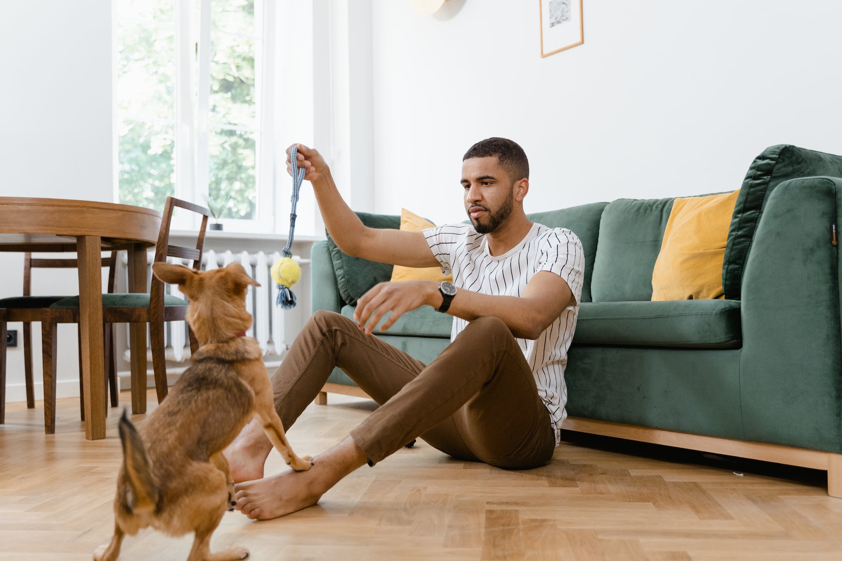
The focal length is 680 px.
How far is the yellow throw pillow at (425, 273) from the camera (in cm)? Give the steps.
Opposite edges: (402, 208), (402, 281)
True size: about 33.2 cm
Size in the image = 281 - 208 = 73 px
Distance from the camera = focal length * true size / size in the image = 680 * 33.2 / 73 = 309.3 cm
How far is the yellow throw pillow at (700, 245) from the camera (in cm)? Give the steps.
Opposite edges: (738, 190), (651, 300)
True size: about 45.0 cm
Size in the image = sqrt((738 - 651)^2 + (300 - 190)^2) = 140 px
Distance from the camera = focal length * true size / size in the image = 680 * 45.0 / 140 = 218.6 cm
